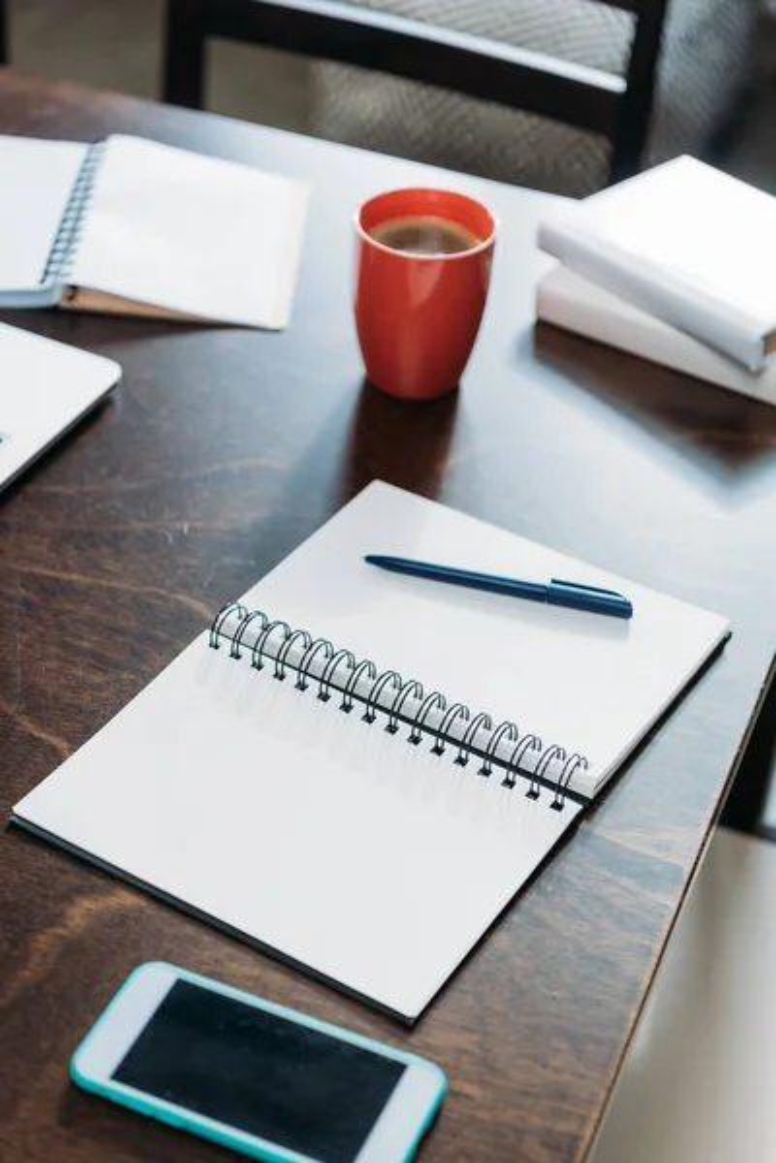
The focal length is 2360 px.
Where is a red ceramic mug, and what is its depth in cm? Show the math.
Pixel: (421, 291)
Opposite edges: (408, 398), (431, 190)
Size in pixels = √((431 - 408)² + (398 - 190)²) = 209 px
Real size ≈ 11.2 cm
Distance from the camera = focal length × real size / size in pixels = 2360 × 11.2 / 209 = 126.5 cm
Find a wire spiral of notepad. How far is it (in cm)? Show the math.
Pixel: (396, 704)
Opposite edges: (214, 619), (567, 782)
Size in pixels = √((567 - 214)² + (782 - 619)²) = 389 px
Real size ≈ 17.9 cm
Distance from the camera = focal length × real size / size in pixels = 2360 × 17.9 / 389 = 108.6 cm
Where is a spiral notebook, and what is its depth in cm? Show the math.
Pixel: (375, 745)
Opposite edges: (96, 861), (718, 617)
Size in pixels = √((718 - 96)² + (861 - 617)²) = 668 px
Real size ≈ 30.2 cm
Distance from the camera = focal length × real size / size in pixels = 2360 × 30.2 / 668 = 106.7 cm
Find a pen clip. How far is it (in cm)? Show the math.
Pixel: (588, 597)
Opposite edges: (549, 588), (631, 607)
Size in pixels = √((631 - 549)² + (607 - 588)²) = 84 px
Real size ≈ 4.1 cm
Distance from the camera = focal length × real size / size in pixels = 2360 × 4.1 / 84 = 115.2 cm
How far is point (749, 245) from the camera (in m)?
1.348
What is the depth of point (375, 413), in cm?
128.7
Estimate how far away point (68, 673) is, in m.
1.102
